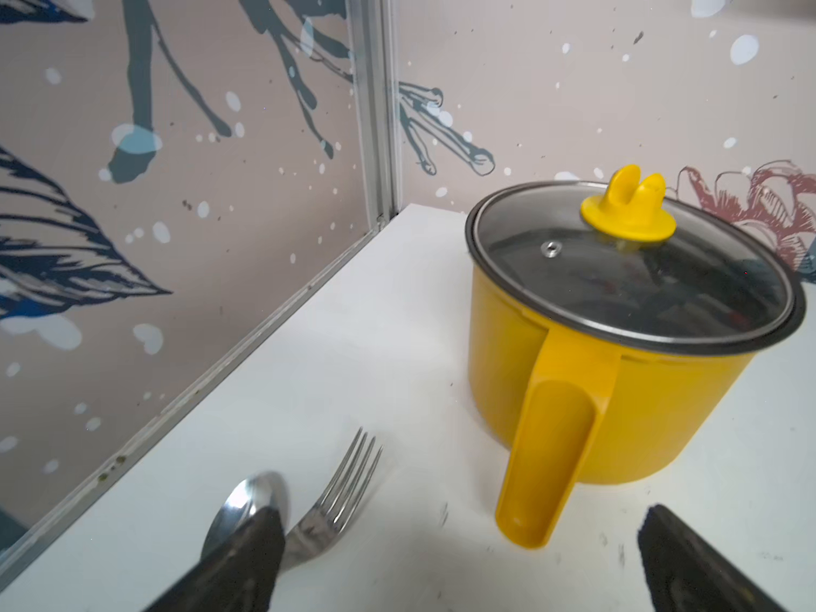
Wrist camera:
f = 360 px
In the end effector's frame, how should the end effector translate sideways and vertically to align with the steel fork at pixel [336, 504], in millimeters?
left: 68mm, down: 89mm
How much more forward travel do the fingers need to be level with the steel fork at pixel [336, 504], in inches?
approx. 2.9in
